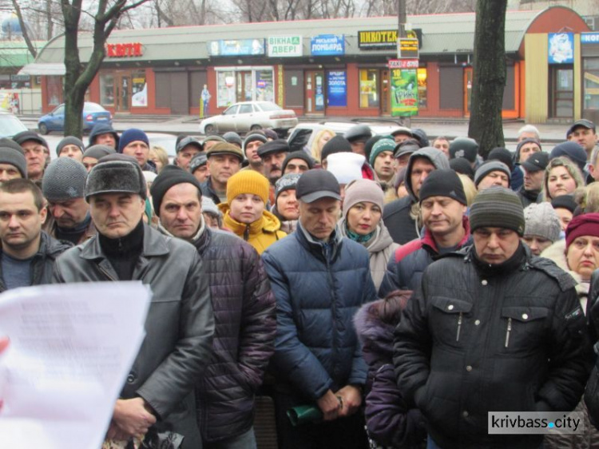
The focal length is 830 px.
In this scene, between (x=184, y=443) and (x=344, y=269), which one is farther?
(x=344, y=269)

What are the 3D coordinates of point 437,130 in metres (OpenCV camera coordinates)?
(6.05, -4.12, 36.34)

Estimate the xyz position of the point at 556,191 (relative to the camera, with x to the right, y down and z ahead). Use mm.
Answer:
(2229, -288, 7184)

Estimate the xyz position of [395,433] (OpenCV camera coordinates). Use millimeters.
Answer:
(495, 1074, 4254)

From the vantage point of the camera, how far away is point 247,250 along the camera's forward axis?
182 inches

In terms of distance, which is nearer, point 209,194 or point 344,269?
point 344,269

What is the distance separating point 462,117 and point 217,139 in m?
32.8

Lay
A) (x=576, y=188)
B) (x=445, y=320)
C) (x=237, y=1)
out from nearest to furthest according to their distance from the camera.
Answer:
(x=445, y=320) → (x=576, y=188) → (x=237, y=1)

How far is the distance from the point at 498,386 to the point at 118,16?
667 inches

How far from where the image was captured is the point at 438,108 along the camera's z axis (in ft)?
139

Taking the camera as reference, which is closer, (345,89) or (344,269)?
(344,269)

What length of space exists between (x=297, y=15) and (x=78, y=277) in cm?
6453

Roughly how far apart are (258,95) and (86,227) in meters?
42.5

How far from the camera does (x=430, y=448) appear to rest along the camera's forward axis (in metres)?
4.01

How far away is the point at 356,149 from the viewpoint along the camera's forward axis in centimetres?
1031

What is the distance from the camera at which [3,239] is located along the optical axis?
4609mm

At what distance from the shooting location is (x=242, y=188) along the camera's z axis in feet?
19.3

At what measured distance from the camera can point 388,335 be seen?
4406 millimetres

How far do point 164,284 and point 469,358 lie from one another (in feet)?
4.69

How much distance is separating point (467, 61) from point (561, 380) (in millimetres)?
39229

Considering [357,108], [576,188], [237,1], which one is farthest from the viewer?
[237,1]

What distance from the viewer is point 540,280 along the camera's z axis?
380 centimetres

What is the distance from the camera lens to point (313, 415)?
4.91 metres
